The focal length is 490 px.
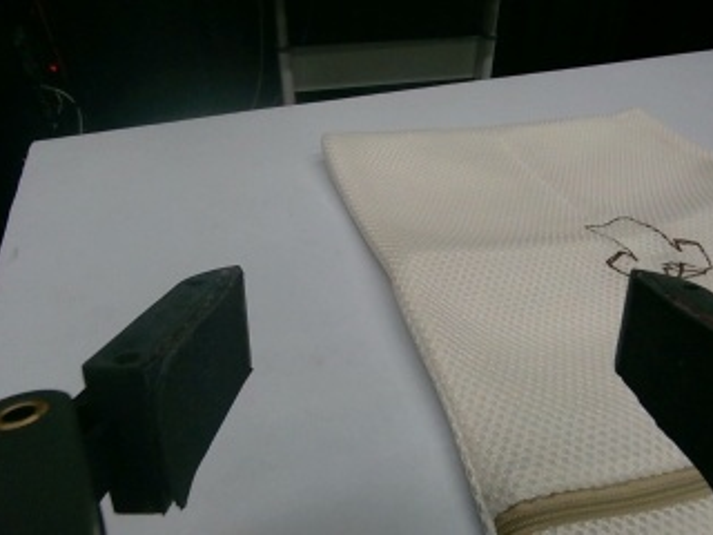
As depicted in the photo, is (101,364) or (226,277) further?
(226,277)

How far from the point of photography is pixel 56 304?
263mm

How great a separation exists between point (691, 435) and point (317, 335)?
18.0 centimetres

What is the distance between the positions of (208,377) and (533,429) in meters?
0.157

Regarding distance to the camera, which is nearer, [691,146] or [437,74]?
[691,146]

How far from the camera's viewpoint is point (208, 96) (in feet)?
5.517

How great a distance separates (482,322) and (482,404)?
5.0 centimetres

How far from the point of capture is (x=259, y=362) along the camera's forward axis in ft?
0.748

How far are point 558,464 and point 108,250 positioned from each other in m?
0.269

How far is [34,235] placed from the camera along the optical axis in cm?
31.3

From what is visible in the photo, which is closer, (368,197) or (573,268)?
(573,268)

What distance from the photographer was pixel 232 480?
0.603ft

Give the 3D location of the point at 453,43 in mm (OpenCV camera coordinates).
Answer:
(332, -764, 1627)

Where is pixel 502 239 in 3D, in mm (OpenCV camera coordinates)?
(91, -17, 294)

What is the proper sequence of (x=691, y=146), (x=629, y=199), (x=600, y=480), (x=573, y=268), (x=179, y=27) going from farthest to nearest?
(x=179, y=27)
(x=691, y=146)
(x=629, y=199)
(x=573, y=268)
(x=600, y=480)

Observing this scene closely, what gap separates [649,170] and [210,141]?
351 millimetres

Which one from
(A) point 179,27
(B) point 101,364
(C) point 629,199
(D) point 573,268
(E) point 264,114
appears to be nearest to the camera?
(B) point 101,364

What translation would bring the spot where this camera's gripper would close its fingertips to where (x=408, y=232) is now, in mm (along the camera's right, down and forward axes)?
(16, -29, 190)

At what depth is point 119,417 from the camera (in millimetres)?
67

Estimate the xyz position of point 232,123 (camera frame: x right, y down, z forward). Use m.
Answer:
(-0.110, -0.129, 0.441)

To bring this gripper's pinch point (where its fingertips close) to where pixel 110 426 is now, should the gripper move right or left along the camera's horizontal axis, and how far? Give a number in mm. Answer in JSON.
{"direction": "left", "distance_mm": 50}

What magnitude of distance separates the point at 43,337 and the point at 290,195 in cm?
16.8

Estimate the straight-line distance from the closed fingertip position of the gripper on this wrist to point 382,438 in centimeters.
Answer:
10.3

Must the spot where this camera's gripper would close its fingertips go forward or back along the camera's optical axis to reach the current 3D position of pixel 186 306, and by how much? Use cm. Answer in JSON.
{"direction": "back", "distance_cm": 3.1}

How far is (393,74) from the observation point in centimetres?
166.1

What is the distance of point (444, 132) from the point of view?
0.390 meters

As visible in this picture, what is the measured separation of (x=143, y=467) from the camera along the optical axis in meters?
0.068
